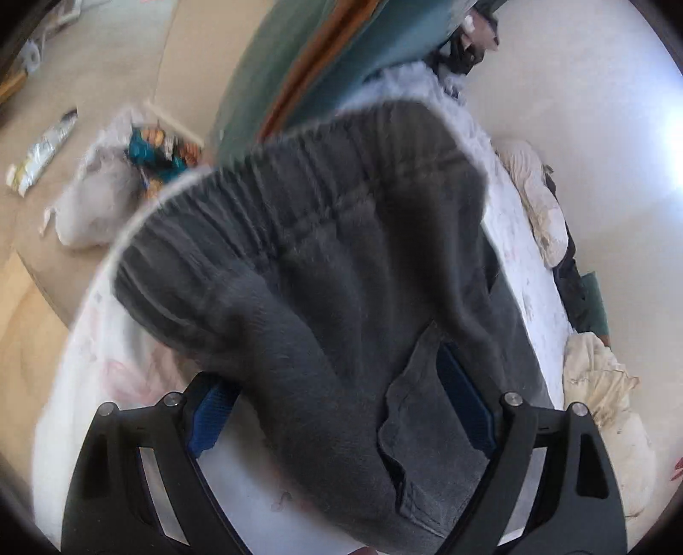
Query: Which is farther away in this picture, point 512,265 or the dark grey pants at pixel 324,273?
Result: point 512,265
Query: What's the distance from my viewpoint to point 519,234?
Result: 57.3cm
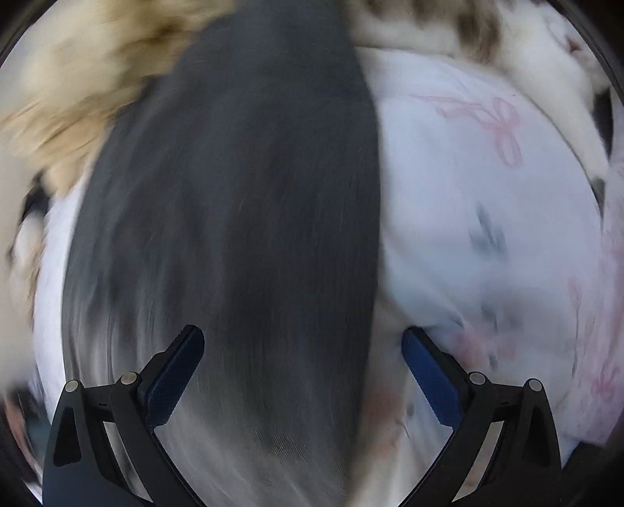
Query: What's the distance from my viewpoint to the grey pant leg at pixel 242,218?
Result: 13.3cm
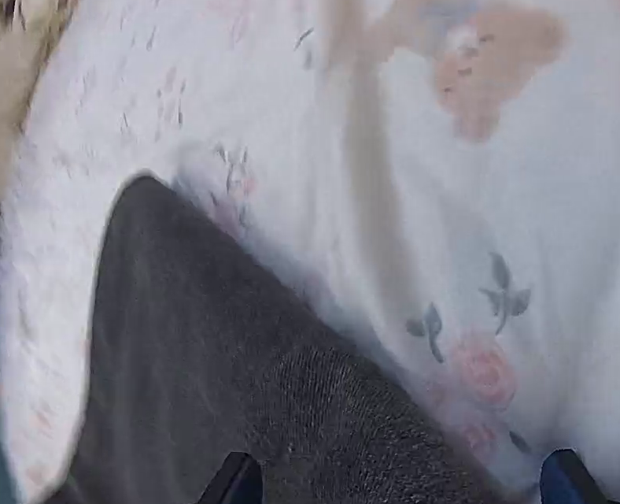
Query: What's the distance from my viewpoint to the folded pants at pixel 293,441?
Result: 14.6cm
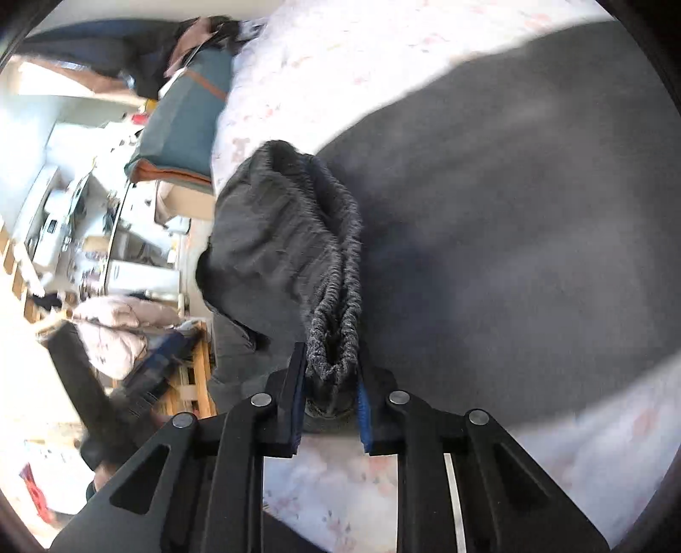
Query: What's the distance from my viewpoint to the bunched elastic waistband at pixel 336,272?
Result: 12.8cm
